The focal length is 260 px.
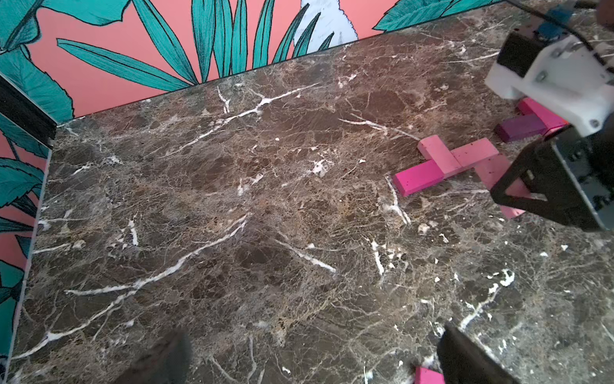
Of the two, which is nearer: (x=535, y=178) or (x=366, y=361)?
(x=535, y=178)

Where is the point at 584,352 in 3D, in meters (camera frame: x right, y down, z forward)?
(0.277, 0.149, 0.253)

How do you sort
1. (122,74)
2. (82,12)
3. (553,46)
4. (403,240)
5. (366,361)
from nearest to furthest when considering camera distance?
(553,46), (366,361), (403,240), (82,12), (122,74)

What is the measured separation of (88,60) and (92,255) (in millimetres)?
304

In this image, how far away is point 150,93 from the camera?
19.97 inches

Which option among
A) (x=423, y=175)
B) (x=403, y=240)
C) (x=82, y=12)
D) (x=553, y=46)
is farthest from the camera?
(x=82, y=12)

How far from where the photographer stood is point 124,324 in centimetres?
30.0

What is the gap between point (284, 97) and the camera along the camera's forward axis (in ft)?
1.510

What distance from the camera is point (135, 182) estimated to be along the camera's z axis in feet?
1.299

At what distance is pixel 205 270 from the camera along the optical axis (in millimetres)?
324

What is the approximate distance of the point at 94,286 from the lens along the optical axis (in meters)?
0.325

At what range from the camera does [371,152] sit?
39.3 cm

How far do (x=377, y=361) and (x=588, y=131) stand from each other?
25.0cm

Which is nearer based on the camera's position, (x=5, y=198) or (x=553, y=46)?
(x=553, y=46)

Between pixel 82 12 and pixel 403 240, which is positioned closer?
pixel 403 240

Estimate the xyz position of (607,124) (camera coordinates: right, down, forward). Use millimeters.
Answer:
(199, -41, 167)

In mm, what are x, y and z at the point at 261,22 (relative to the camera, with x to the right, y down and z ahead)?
(-81, -287, 477)

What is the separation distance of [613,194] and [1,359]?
0.625m

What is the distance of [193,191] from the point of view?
14.97 inches

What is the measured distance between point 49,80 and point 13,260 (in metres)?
0.269

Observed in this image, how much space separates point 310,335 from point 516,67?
29.7 centimetres

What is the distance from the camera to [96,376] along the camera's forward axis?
0.913 ft

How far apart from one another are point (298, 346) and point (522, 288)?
10.07 inches
